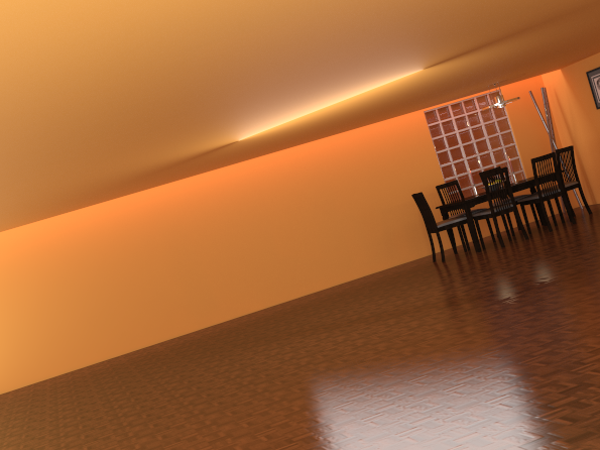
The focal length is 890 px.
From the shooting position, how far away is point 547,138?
11.7m

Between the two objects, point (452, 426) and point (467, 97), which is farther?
point (467, 97)

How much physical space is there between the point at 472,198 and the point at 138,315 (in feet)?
13.0

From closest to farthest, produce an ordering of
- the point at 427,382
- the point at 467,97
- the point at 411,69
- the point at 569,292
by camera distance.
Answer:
the point at 427,382 < the point at 569,292 < the point at 411,69 < the point at 467,97

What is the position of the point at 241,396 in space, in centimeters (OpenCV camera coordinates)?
(-36, 106, 553)

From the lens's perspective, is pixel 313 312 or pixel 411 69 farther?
pixel 313 312

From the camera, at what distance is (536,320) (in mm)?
5271

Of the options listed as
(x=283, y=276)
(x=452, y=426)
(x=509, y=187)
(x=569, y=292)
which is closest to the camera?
(x=452, y=426)

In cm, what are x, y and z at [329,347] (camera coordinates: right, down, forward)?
(21, 88, 641)

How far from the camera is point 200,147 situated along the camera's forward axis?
719cm

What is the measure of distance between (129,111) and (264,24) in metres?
1.21

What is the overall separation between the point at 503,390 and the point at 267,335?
4298 mm

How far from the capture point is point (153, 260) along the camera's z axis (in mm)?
10267

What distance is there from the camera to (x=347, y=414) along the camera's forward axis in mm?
4302

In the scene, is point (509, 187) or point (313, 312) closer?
point (313, 312)

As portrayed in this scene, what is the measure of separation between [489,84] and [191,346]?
14.4 feet

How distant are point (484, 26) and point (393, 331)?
7.04 ft

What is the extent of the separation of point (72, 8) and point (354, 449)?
2.14m

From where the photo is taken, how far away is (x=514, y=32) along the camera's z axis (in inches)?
243

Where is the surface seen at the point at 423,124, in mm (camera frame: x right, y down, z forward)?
(1505, -1233, 11287)

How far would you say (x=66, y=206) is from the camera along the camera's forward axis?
8.74 m

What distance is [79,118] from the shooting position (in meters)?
4.13

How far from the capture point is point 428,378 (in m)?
4.57
